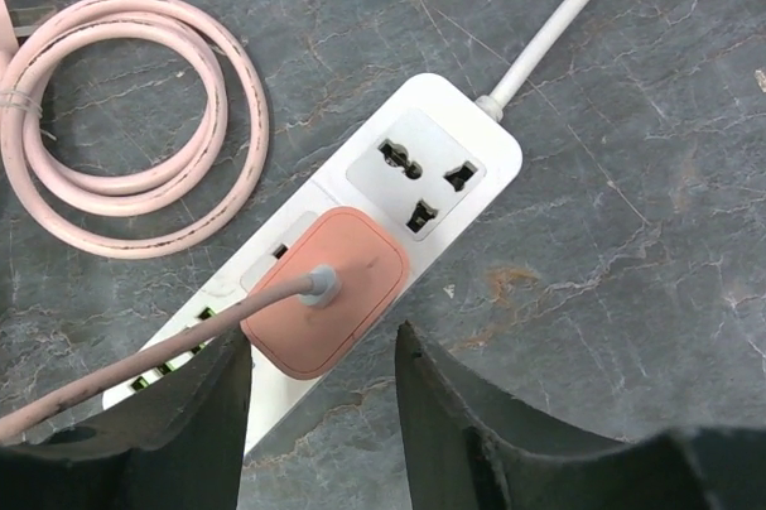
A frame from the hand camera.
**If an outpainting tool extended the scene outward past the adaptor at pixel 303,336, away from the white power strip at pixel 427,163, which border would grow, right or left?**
left

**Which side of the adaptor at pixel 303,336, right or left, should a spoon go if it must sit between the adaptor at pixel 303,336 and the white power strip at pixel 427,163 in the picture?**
right

